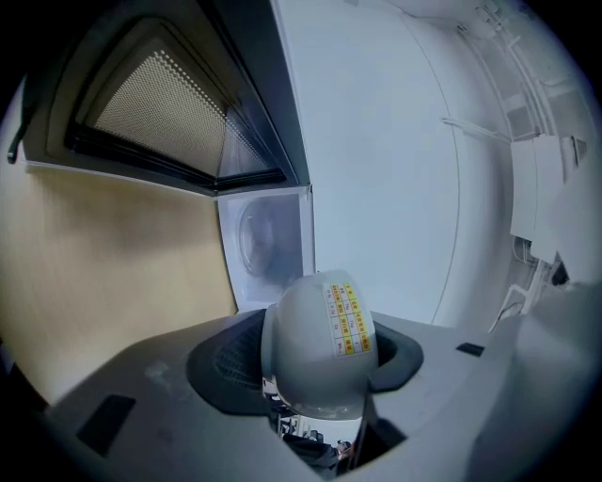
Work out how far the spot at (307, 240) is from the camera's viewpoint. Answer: 30.9 cm.
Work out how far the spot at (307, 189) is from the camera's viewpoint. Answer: 27.8 cm.
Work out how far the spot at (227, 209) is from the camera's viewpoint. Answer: 31.1 cm.
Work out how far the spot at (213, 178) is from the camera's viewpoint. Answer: 22.5 cm.
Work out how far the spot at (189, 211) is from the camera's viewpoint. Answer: 24.1 cm.
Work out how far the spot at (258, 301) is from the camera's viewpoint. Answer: 36.4 cm.
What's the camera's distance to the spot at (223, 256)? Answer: 34.9 cm.
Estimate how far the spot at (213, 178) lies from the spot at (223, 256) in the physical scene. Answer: 20.7 cm.
